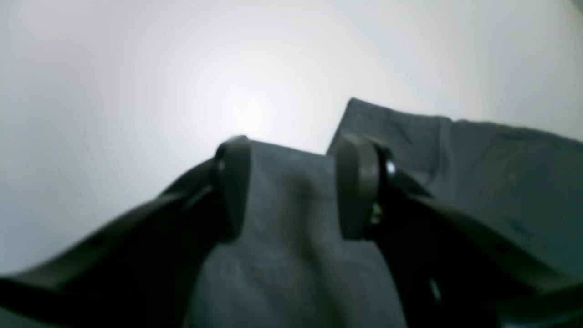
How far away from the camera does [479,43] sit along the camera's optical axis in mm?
231

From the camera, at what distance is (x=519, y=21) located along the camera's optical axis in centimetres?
25.6

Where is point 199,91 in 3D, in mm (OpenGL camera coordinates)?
(-57, 44, -146)

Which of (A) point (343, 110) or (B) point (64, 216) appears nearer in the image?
(B) point (64, 216)

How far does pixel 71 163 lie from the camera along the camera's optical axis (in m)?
0.121

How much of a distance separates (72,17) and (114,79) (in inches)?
1.55

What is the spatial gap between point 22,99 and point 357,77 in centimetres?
19.3

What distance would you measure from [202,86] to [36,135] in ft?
0.272

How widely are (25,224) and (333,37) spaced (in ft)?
0.678

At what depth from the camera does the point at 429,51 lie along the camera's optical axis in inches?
8.21

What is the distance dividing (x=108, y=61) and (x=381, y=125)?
17.7 cm

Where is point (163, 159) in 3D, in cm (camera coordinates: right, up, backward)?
(-7.2, 0.4, -13.4)

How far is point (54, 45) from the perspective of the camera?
0.125 metres

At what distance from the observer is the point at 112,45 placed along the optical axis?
0.439 feet

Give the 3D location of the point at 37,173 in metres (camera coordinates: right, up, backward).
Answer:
(-0.124, -0.003, -0.116)

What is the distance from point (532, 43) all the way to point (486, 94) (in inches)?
4.15

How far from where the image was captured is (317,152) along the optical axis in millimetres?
166

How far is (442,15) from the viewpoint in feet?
0.721

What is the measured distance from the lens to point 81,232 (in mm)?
118

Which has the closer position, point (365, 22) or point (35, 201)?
point (35, 201)

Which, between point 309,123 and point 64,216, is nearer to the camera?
point 64,216
